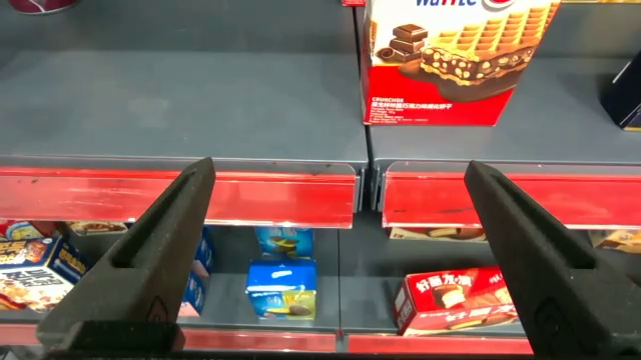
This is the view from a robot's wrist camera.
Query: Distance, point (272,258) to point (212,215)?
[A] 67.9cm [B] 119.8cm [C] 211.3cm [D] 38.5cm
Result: [D] 38.5cm
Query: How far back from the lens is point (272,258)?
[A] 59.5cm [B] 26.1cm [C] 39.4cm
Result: [A] 59.5cm
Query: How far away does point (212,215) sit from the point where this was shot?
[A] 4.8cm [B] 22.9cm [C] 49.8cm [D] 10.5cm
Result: [B] 22.9cm
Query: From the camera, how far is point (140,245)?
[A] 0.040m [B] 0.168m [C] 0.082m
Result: [C] 0.082m
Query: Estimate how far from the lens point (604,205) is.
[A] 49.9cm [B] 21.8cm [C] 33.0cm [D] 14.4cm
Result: [B] 21.8cm
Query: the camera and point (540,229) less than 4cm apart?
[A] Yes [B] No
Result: [B] No
